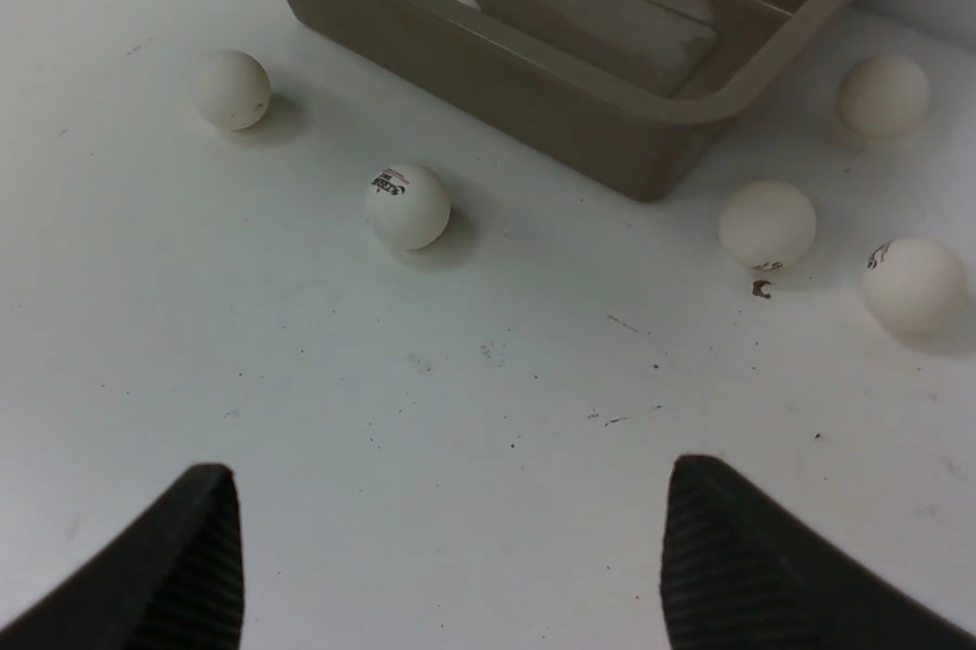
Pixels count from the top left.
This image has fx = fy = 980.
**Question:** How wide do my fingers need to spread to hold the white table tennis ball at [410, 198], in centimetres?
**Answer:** about 4.0 cm

